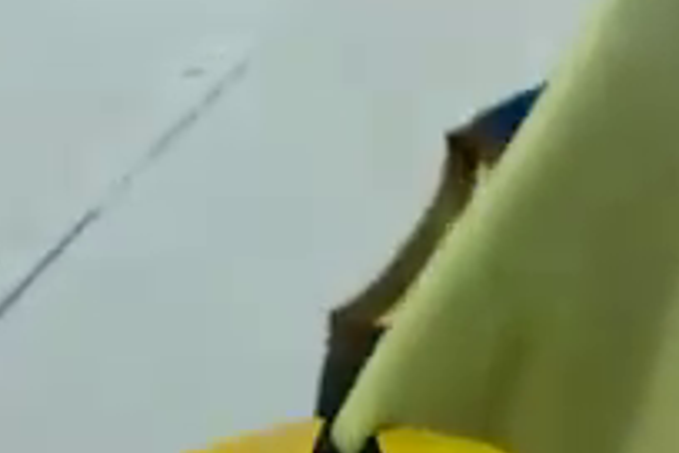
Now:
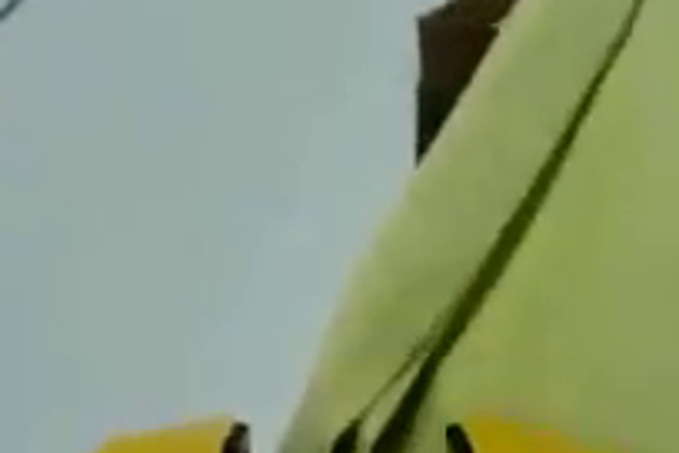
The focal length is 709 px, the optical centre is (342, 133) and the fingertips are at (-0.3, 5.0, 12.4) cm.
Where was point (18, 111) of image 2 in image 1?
[45, 366]
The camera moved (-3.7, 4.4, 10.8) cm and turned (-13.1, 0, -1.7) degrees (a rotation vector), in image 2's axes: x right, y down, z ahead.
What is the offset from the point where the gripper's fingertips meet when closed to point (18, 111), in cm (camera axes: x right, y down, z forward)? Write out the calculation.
Same point in image 1: (45, 366)
Lens distortion: too large to triangulate
Depth ≈ 22.8 cm
Right of the camera ≈ -11.3 cm
Down from the camera ≈ -0.7 cm
Offset = (right, down, depth) - fingertips = (-11.3, -0.7, 22.8) - (-0.3, 5.0, 12.4) = (-11.0, -5.7, 10.4) cm
If I closed now, would that point be between the fingertips? no
